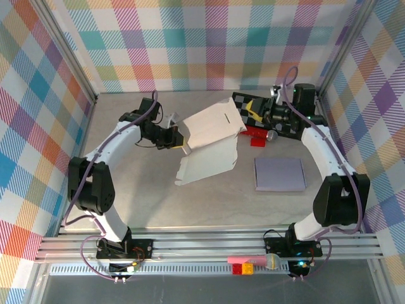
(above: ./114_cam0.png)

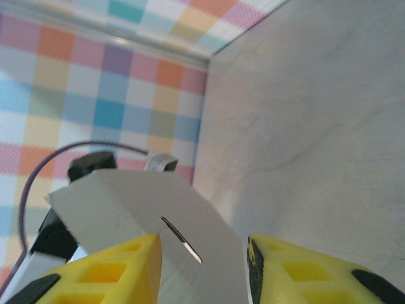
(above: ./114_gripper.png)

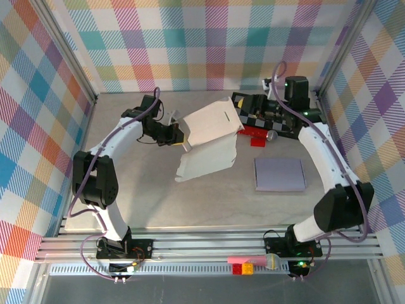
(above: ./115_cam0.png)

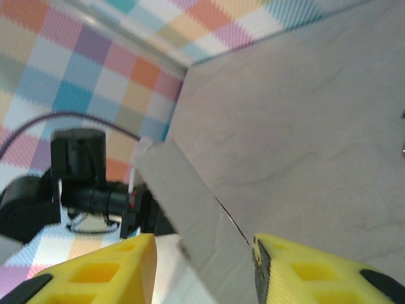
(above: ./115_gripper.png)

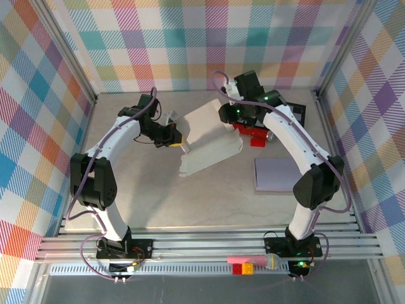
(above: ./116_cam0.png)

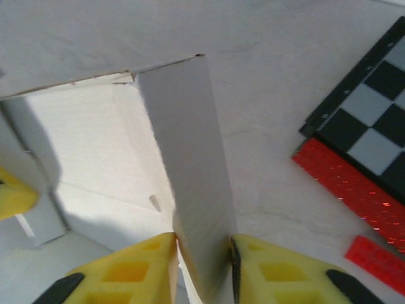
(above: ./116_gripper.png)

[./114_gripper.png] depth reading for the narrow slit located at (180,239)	16.3 cm.
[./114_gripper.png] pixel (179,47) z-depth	82.9 cm.
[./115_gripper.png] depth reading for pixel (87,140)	32.3 cm.
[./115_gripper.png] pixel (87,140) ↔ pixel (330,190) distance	35.1 cm.
